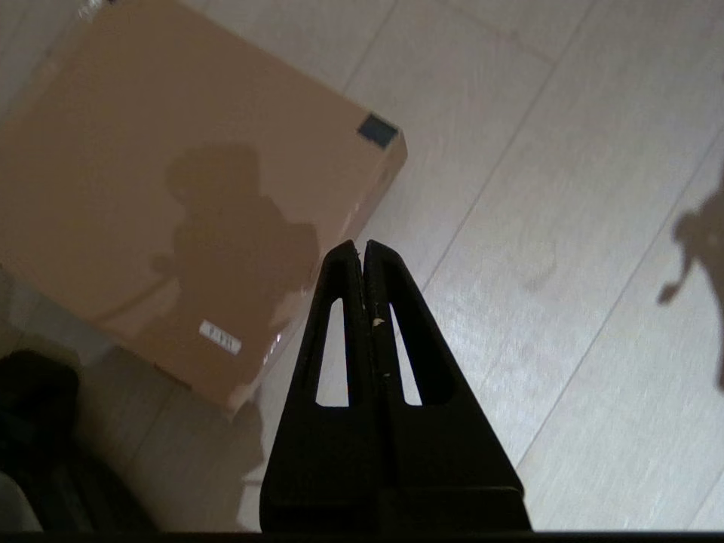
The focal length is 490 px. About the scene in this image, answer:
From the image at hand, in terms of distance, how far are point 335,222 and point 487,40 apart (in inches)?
12.88

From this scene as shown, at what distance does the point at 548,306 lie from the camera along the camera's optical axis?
0.61 m

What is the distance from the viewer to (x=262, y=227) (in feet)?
1.45

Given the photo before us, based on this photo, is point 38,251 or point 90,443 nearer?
point 38,251

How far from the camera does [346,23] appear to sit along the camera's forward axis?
588 mm

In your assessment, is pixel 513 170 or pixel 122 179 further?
pixel 513 170

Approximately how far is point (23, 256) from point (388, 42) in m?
0.46

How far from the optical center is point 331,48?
23.13 inches

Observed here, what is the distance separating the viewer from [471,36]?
1.956 ft

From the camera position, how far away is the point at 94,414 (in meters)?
0.58

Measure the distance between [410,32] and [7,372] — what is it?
1.977 feet

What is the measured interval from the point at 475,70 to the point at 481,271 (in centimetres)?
24.4

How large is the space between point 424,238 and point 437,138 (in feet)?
0.40

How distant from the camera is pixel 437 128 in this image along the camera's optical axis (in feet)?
1.97

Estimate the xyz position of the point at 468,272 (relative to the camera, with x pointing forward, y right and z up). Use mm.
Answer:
(607, 129, -1)

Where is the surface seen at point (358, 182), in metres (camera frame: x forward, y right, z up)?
(0.457, -0.004, 0.083)

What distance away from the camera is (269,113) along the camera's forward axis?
45.4 cm

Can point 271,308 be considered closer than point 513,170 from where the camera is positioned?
Yes

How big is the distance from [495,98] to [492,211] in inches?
5.38

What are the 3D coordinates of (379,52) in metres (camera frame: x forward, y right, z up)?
(0.591, 0.020, 0.266)

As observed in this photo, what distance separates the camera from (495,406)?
611mm
